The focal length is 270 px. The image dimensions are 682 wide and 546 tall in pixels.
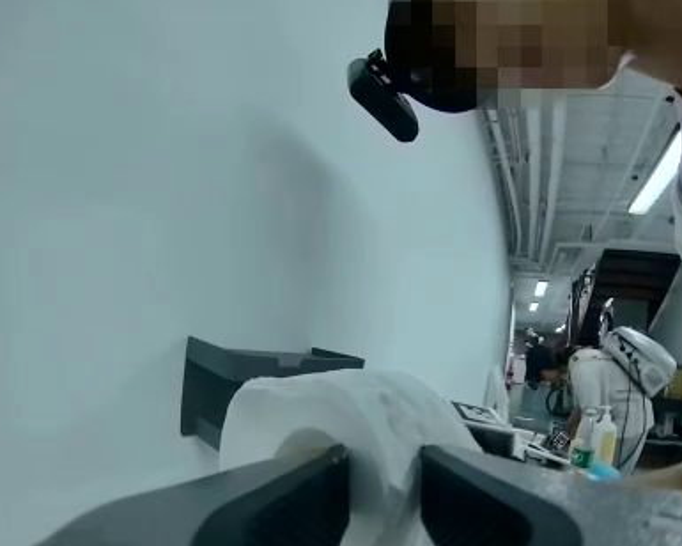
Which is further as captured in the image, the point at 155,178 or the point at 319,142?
the point at 319,142

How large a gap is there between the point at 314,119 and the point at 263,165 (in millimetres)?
131

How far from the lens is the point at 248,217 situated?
0.297 m

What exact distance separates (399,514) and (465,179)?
4.441 ft

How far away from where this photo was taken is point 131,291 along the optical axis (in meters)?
0.199

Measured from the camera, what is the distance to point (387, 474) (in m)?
0.085

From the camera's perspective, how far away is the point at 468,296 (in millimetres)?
1255

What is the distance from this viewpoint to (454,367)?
3.510ft

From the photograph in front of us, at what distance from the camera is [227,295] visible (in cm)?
27.4

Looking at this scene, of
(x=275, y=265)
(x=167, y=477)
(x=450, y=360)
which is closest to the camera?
(x=167, y=477)

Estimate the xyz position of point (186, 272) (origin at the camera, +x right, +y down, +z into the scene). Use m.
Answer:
(-0.146, -0.003, 0.240)

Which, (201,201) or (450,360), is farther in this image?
(450,360)

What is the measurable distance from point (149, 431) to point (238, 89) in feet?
1.188

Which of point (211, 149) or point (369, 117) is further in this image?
point (369, 117)

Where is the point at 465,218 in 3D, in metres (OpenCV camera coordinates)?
(0.574, -0.265, 1.172)

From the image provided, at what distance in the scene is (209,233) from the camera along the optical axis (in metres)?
0.259

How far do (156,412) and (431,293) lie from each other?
745mm

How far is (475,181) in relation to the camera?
1408 mm

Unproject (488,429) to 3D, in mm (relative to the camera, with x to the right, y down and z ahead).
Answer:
(136, 146, 201)

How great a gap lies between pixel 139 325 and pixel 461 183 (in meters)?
1.243

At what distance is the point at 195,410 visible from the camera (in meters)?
0.225

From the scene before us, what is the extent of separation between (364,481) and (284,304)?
0.873 feet

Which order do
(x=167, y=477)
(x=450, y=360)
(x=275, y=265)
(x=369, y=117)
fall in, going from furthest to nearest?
(x=450, y=360), (x=369, y=117), (x=275, y=265), (x=167, y=477)
